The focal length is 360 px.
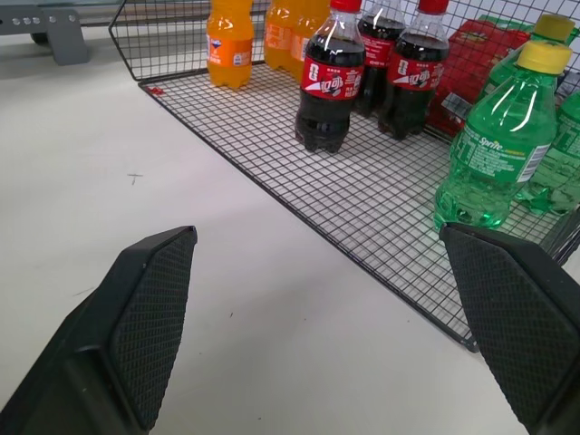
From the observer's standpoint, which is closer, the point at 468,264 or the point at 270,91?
the point at 468,264

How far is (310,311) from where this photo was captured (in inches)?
9.64

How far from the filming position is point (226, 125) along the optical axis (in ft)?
1.42

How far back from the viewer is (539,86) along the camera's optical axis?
0.26m

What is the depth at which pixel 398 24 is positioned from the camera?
0.45 metres

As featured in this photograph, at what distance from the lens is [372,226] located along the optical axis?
31.9 centimetres

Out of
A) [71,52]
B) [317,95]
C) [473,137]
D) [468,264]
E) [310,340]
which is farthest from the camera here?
[71,52]

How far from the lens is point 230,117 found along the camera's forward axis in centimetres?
45.0

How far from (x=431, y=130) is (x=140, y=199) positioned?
15.14 inches

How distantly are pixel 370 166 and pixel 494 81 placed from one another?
0.461ft

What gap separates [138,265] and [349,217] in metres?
0.27

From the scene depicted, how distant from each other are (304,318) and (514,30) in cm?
48.9

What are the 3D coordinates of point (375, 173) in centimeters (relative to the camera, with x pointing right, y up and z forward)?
(9.9, 4.7, 38.9)

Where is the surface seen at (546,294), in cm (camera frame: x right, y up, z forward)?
(4.8, -1.4, 6.4)

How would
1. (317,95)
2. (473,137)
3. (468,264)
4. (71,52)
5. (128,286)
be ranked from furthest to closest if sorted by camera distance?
(71,52)
(317,95)
(473,137)
(468,264)
(128,286)

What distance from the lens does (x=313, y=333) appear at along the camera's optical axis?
0.23 m

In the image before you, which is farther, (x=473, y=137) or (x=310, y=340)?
(x=473, y=137)

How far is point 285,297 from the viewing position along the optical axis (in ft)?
0.82

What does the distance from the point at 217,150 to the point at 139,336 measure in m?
0.34

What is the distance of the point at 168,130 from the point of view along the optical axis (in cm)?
40.8

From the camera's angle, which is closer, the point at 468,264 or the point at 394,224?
the point at 468,264

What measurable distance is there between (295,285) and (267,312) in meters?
0.03

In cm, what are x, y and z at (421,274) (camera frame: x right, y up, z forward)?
(10.8, -4.5, 28.0)
